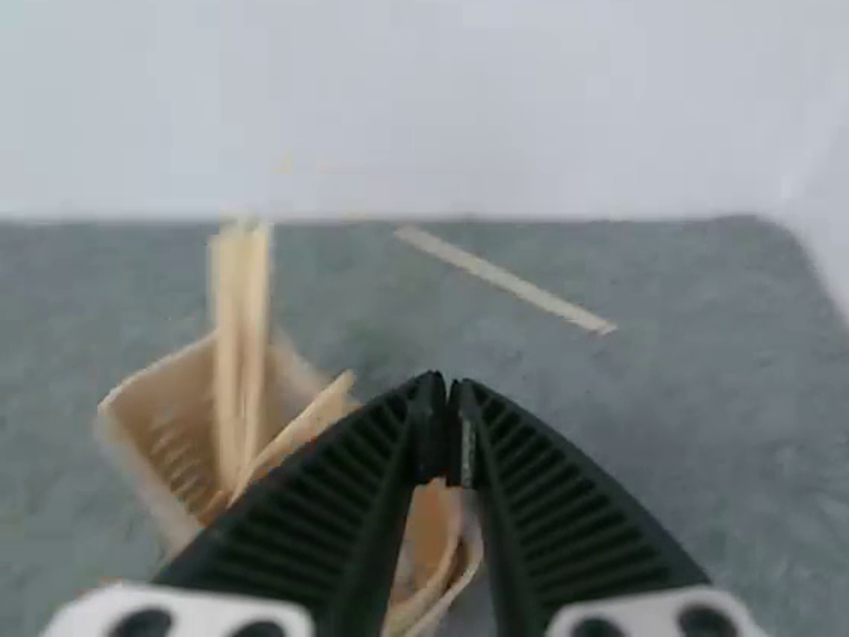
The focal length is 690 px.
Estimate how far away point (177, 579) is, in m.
0.077
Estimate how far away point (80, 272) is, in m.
0.508
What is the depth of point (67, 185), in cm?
50.1
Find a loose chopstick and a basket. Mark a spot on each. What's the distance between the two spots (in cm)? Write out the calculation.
Loose chopstick: at (503, 279), depth ≈ 57.3 cm
Basket: at (153, 439), depth ≈ 28.9 cm
Difference in the image plane ≈ 16.0 cm
Depth difference = 57.3 - 28.9 = 28.4 cm
Total distance = √(difference in the image plane² + depth difference²) = √(16.0² + 28.4²) = 32.6 cm
